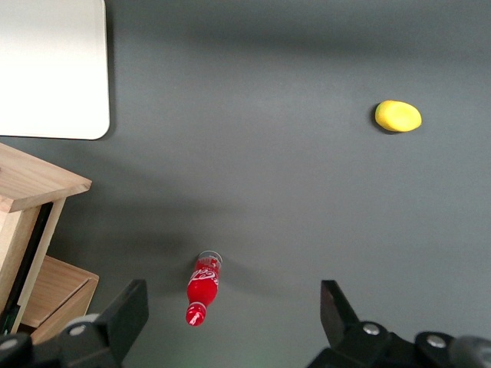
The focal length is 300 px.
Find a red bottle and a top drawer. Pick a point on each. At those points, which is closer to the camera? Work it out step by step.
Red bottle: at (202, 290), depth ≈ 48.5 cm
Top drawer: at (38, 182), depth ≈ 33.7 cm
Depths: 33.7 < 48.5
Closer: top drawer
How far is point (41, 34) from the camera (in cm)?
52.7
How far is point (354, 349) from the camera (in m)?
0.084
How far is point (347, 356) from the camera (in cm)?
7.7
